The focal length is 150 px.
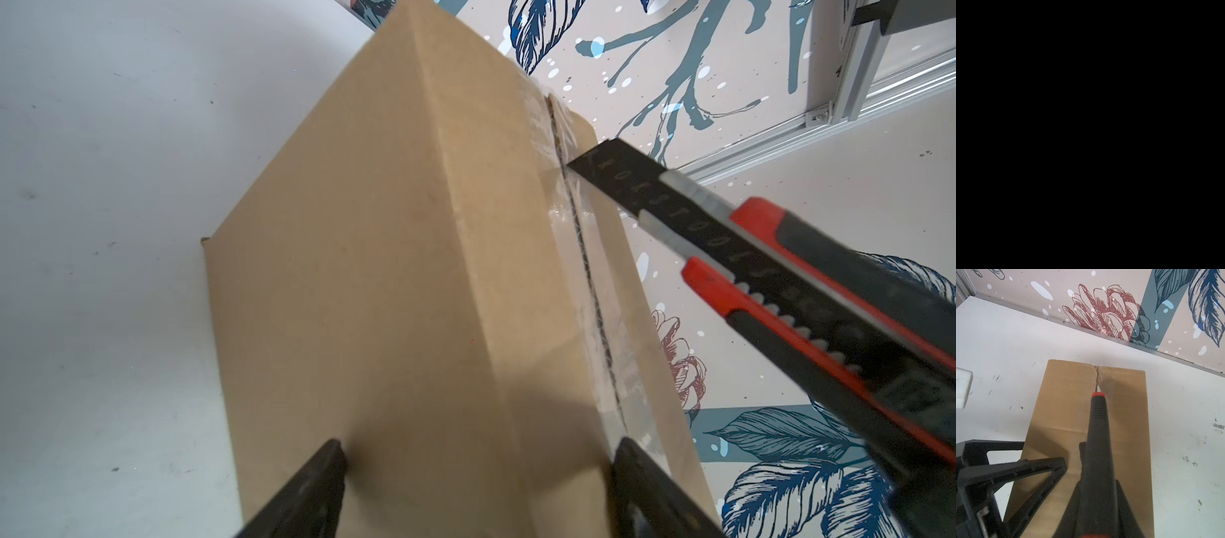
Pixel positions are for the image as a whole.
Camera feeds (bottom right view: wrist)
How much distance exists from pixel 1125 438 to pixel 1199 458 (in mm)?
261

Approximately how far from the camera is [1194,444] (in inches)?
12.81

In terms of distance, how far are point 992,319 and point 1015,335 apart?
94 millimetres

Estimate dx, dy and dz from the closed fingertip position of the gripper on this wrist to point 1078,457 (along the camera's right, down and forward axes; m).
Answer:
(-0.016, 0.001, 0.058)

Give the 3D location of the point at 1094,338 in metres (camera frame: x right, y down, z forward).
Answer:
(0.012, -0.176, 0.435)

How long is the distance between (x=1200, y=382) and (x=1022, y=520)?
45.8 cm

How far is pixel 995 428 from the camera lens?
0.331 metres

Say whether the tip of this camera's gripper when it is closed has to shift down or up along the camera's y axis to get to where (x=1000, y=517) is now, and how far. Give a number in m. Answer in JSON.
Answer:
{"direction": "down", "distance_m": 0.028}

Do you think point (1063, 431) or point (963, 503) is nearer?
point (963, 503)

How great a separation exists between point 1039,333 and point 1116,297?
9.05 inches

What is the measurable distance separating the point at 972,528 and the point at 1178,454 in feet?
1.124

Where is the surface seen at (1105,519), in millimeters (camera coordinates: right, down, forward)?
(5, 36, 50)

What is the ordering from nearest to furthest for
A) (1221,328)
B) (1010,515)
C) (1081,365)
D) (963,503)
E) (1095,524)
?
(1095,524) → (963,503) → (1010,515) → (1081,365) → (1221,328)

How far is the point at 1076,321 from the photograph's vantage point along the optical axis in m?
0.475

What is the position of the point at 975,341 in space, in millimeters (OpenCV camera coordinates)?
(-307, -157, 418)

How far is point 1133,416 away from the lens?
169 mm

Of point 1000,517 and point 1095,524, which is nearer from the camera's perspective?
point 1095,524

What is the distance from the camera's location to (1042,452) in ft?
0.511

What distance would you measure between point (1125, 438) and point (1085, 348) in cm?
31.9

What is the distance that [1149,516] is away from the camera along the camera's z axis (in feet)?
0.445

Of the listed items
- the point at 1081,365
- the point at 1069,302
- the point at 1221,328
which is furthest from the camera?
the point at 1069,302

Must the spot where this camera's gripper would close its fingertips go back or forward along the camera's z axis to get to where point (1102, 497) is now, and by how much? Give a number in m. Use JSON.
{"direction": "back", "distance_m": 0.039}

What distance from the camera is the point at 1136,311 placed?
0.387 meters

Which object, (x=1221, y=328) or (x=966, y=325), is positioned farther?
(x=966, y=325)

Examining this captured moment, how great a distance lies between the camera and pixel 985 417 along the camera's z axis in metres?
0.339

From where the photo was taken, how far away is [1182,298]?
12.89 inches

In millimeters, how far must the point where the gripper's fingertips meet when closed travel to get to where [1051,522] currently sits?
71
